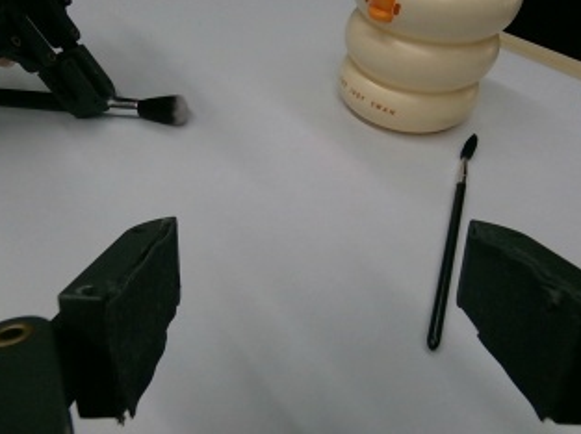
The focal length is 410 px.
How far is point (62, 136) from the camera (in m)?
0.270
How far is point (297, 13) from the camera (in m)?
0.424
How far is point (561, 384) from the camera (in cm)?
7.0
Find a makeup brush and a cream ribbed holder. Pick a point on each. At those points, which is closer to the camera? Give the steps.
Makeup brush: pixel (442, 290), depth ≈ 19.3 cm
Cream ribbed holder: pixel (420, 30), depth ≈ 22.9 cm
Comparison: 19.3 < 22.9
Closer to the camera: makeup brush
